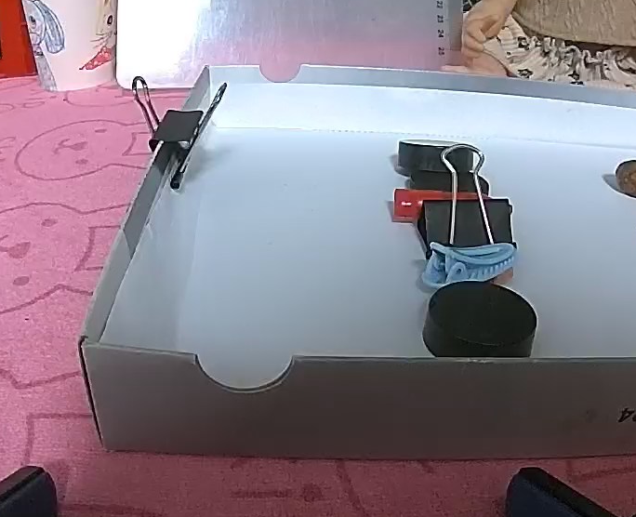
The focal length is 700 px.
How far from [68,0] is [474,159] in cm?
26.7

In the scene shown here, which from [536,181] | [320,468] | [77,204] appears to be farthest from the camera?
[536,181]

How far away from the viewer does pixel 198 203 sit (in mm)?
271

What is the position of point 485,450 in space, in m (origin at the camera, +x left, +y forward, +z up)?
(-0.042, 0.163, -0.047)

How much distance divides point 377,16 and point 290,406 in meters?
0.333

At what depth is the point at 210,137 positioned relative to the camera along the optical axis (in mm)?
331

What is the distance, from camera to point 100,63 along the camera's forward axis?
425 mm

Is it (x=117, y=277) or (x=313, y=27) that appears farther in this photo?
(x=313, y=27)

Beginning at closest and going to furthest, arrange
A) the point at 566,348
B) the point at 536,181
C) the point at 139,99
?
the point at 566,348
the point at 536,181
the point at 139,99

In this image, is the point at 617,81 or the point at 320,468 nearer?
the point at 320,468

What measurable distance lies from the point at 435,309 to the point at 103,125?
23.8cm

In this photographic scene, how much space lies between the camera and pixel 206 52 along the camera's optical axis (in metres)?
0.411

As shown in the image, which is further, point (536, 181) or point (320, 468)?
point (536, 181)

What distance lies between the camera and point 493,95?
0.345 m

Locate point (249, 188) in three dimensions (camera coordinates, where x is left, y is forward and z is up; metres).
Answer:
(0.028, 0.285, 0.029)

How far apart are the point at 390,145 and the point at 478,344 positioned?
6.24 inches

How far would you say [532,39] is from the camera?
451mm

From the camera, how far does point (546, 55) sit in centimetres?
45.3

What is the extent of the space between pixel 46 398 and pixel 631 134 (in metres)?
0.320

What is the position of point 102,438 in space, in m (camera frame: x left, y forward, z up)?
(0.053, 0.162, -0.044)

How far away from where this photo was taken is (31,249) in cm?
24.8

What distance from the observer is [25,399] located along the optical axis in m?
0.178

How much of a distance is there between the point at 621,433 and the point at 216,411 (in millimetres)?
102
